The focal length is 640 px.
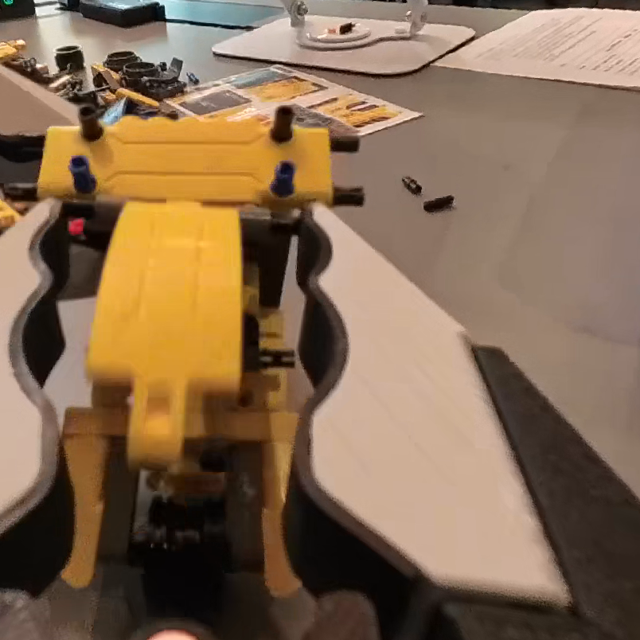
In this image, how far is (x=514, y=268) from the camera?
1.048ft

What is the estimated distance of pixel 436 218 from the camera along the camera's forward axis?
1.177 feet

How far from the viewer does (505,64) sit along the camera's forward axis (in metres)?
0.565

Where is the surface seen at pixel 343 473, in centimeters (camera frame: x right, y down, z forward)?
(0.2, 1.7, 7.7)

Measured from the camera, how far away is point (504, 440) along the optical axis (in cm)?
8.6

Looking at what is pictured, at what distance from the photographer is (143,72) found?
548 mm

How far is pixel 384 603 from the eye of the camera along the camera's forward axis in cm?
7.3

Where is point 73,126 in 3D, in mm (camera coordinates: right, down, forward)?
(-70, -55, 166)

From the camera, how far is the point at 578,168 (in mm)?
405

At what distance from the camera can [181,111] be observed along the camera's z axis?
1.643 ft

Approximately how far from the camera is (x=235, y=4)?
829 mm
